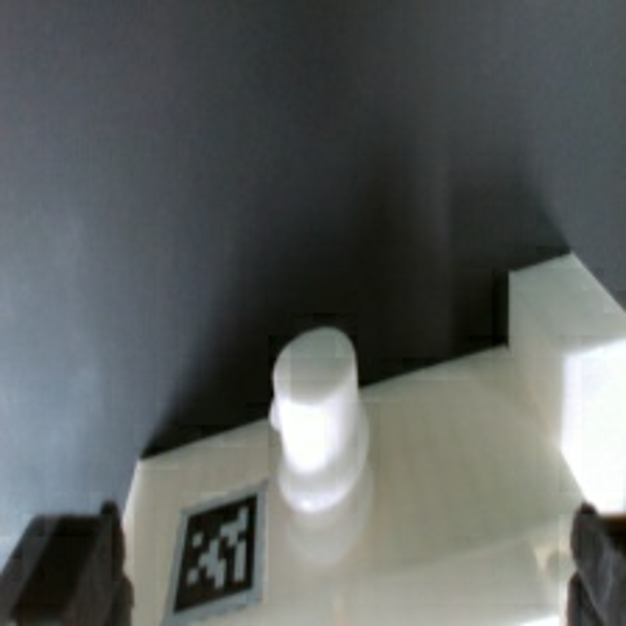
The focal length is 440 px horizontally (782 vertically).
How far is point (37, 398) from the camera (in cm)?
13.5
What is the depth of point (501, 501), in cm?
10.9
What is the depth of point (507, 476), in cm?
11.3
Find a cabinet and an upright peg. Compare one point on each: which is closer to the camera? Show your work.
Cabinet: pixel (448, 420), depth ~ 12.7 cm
Upright peg: pixel (317, 420), depth ~ 9.8 cm
Compare the depths: 9.8 < 12.7
Closer: upright peg
